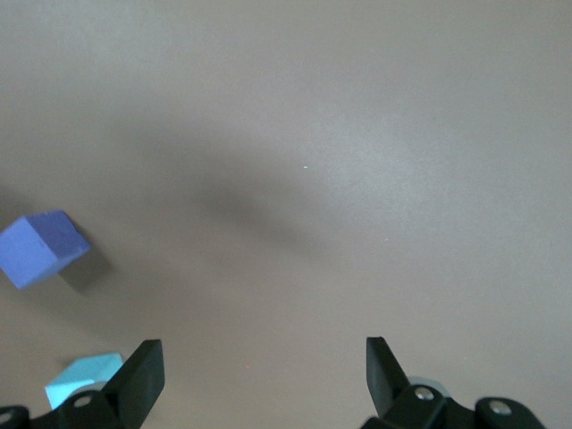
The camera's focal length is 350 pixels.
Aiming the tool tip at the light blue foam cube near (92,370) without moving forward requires 220mm left and 152mm down.
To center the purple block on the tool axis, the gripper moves 250mm left and 7mm up.
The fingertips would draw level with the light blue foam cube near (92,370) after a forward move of 231mm.
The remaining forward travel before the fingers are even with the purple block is 205mm.
